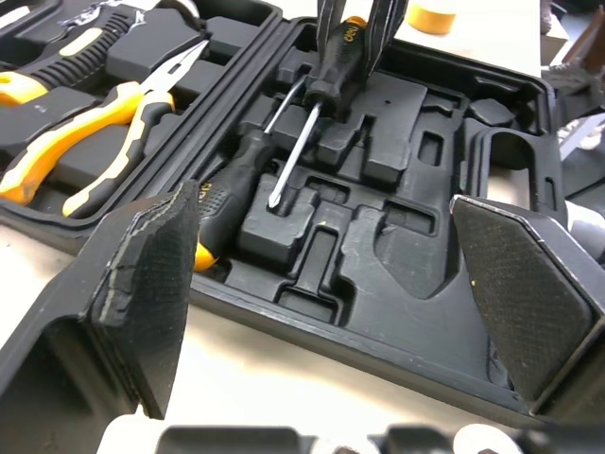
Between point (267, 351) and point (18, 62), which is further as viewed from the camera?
point (18, 62)

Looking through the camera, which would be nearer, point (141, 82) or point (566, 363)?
point (566, 363)

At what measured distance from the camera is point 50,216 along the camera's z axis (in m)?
0.165

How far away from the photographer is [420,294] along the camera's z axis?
0.177 meters

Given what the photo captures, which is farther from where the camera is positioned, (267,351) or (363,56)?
(363,56)

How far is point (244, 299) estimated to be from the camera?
15.2 centimetres

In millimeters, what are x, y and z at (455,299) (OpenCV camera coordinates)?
(70, 33, 168)

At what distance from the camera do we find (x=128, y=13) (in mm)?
267

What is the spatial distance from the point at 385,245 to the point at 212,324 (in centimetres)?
9.4

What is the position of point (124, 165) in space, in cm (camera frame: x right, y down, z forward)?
(-9.0, -3.1, 18.7)

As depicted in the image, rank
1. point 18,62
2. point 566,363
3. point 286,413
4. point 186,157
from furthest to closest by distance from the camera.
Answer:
point 18,62
point 186,157
point 286,413
point 566,363

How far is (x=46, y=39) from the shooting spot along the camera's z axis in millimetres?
247

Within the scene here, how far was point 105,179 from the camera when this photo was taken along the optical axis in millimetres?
180

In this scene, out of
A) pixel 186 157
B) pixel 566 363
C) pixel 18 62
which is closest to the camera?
pixel 566 363

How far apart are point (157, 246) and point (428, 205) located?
6.77 inches

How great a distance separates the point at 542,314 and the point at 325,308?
115 mm

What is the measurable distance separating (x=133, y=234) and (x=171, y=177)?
124 millimetres

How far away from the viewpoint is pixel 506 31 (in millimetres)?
402

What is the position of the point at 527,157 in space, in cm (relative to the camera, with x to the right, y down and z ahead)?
(14.0, -4.3, 22.9)

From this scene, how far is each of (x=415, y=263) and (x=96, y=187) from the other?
0.160m

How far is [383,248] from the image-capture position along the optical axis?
0.625 ft

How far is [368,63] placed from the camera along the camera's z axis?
243 millimetres

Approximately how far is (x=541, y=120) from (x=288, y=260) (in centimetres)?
19.7
